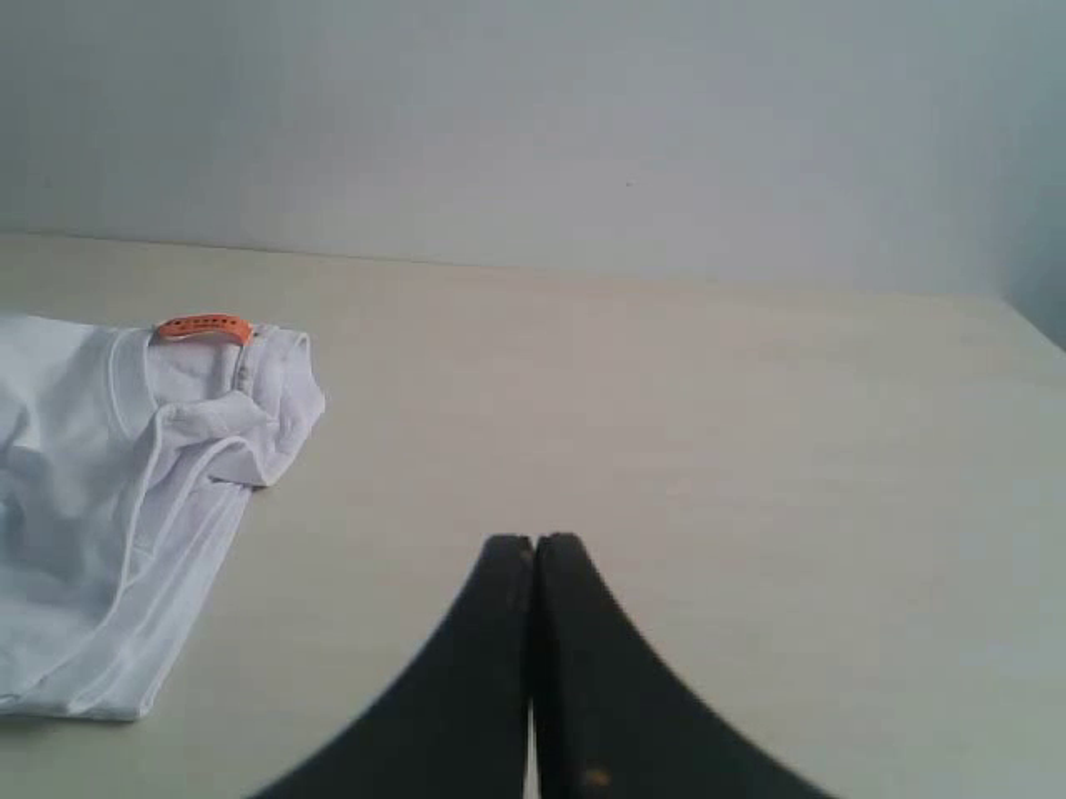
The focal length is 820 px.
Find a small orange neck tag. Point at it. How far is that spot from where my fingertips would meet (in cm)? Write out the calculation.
Where the fingertips would meet: pixel (527, 584), depth ~ 12.0 cm
Small orange neck tag: pixel (212, 323), depth ~ 45.3 cm
Forward = object depth - fingertip depth = 45.3 - 12.0 = 33.3 cm
Right of the fingertips ~ -17.4 cm
Down from the fingertips ~ -5.5 cm
Straight-line distance = sqrt(forward**2 + right**2 + down**2) = sqrt(33.3**2 + (-17.4)**2 + (-5.5)**2) = 38.0 cm
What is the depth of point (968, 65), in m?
0.59
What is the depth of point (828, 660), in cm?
33.9
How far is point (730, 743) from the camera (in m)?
0.07
